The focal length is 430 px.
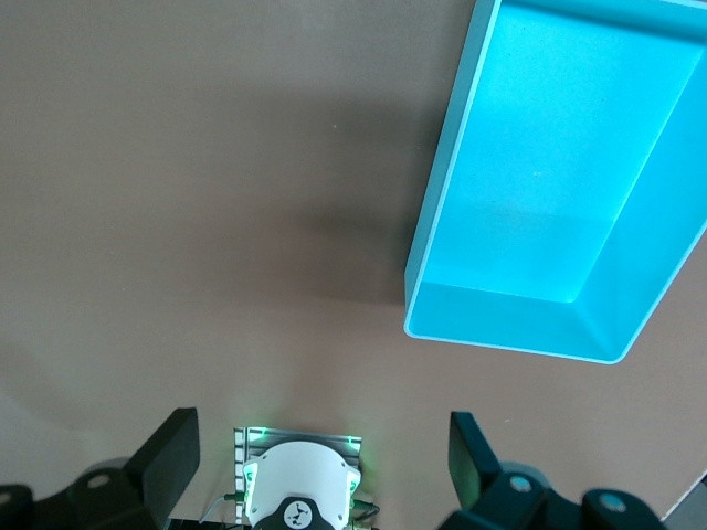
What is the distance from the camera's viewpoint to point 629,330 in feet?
1.445

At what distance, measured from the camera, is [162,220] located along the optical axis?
1.582 ft

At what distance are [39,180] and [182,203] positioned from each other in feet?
0.505

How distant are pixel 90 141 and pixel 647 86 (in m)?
0.562

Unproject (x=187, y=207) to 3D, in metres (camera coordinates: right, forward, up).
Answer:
(-0.188, 0.475, 0.067)

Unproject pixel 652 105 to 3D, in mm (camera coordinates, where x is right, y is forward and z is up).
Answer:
(294, 420, 160)

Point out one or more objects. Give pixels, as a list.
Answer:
- bin [442, 221]

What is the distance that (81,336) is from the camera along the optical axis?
0.565 metres

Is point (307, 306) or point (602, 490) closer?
point (602, 490)

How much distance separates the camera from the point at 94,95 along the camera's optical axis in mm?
417

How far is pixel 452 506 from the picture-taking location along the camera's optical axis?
75.6 centimetres

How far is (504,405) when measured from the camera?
2.065ft

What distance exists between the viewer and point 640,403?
2.059 ft

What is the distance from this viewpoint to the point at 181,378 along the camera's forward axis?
603 millimetres

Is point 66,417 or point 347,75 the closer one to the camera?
point 347,75

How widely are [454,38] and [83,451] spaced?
79.1 centimetres

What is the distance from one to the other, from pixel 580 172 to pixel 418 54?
214mm

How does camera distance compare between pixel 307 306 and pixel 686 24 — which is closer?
pixel 686 24
